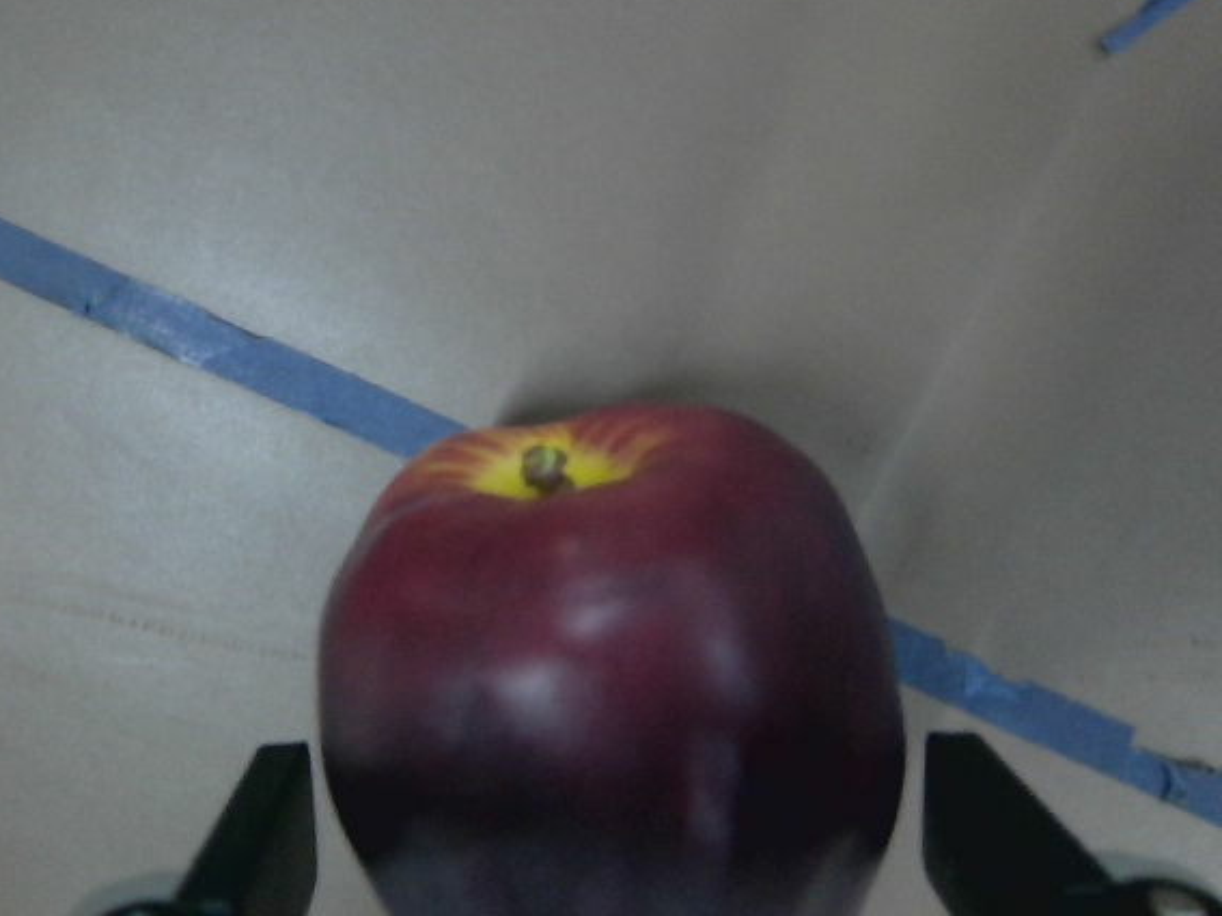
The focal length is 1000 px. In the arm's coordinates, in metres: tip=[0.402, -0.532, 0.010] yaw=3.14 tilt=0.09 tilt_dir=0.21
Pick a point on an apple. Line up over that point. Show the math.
Apple: at (606, 684)
Going straight down, the gripper lands at: (610, 759)
Error right in the picture ≈ 0.000 m
Error up in the picture ≈ 0.029 m
Picture right, in the arm's axes = (cos(yaw), sin(yaw)) = (cos(3.14), sin(3.14)) = (-1.000, 0.002)
Picture up, in the arm's axes = (-sin(yaw), cos(yaw)) = (-0.002, -1.000)
Move = error right × picture right + error up × picture up = 0.000 × (-1.000, 0.002) + 0.029 × (-0.002, -1.000) = (0.000, -0.029) m
Goal = tip + move = (0.402, -0.532) + (0.000, -0.029) = (0.402, -0.561) m
Length of the move = √(0.000² + (-0.029)²) = 0.029 m
Lined up to begin with (within 0.02 m)? 0.029 ≥ 0.02, so no
